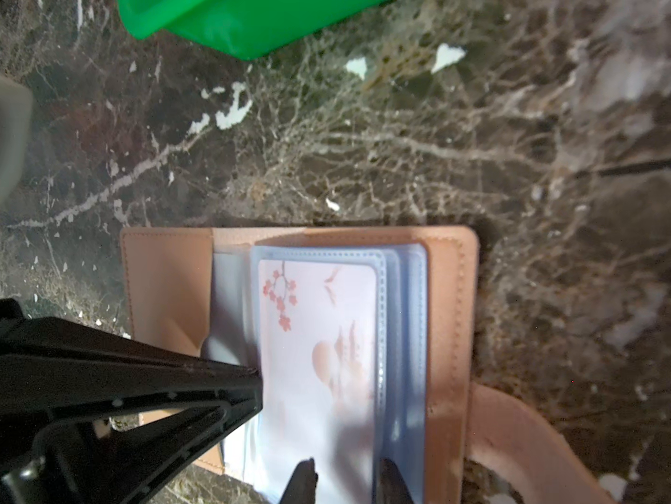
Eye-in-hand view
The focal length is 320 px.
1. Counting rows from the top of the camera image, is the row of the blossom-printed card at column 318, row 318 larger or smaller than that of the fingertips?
smaller
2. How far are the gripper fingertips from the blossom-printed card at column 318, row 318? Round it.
4 cm
